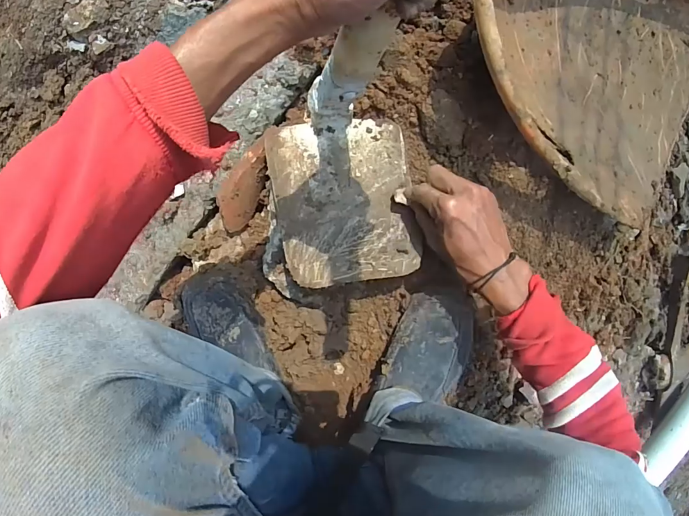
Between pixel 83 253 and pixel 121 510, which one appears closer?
pixel 121 510

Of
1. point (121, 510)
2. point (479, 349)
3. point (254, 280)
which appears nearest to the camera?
point (121, 510)

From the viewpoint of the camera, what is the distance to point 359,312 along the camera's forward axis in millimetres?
509

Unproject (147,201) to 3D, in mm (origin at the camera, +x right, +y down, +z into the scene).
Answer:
(-96, -28, 176)

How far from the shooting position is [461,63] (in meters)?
0.445

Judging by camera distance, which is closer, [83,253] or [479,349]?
[83,253]

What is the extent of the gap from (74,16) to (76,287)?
51.8 cm

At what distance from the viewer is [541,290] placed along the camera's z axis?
13.95 inches

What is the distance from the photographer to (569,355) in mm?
334

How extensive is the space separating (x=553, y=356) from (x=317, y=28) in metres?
0.337

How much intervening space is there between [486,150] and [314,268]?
0.273m

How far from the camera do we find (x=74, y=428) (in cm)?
8.3

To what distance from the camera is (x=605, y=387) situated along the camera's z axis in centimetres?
32.1

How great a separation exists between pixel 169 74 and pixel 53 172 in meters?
0.068

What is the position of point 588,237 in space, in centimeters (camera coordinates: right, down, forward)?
(36.3, -2.9, 49.8)

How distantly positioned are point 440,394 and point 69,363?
470 mm

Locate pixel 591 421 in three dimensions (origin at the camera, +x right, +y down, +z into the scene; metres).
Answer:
(0.246, 0.151, 0.301)

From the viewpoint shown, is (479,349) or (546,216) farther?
(479,349)

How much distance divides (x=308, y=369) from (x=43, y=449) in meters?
0.488

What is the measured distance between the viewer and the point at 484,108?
0.461 meters

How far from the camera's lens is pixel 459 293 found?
467 millimetres

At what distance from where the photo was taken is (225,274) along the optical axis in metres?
0.462

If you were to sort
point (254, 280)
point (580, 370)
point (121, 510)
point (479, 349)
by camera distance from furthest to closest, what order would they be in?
point (479, 349) > point (254, 280) > point (580, 370) > point (121, 510)
